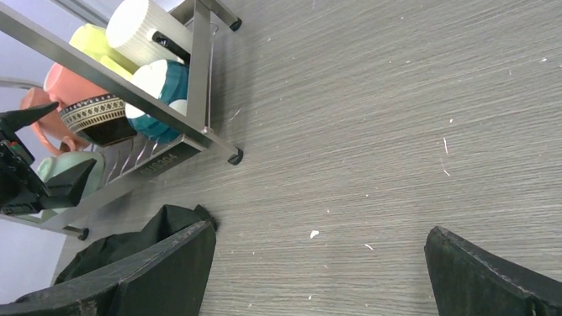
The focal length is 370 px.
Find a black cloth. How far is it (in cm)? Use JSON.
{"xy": [115, 246], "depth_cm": 47.5}
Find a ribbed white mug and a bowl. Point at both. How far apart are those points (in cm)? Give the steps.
Ribbed white mug: at (140, 21), depth ≈ 46.8 cm
Bowl: at (92, 118), depth ≈ 50.7 cm
Offset across the image ≈ 14.6 cm
Depth offset = 50.7 - 46.8 = 3.9 cm
Total distance = sqrt(offset across the image^2 + depth offset^2) = sqrt(14.6^2 + 3.9^2) = 15.1 cm
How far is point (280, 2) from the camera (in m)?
0.55
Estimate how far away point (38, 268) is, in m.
0.71
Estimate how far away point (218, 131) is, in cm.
52.8
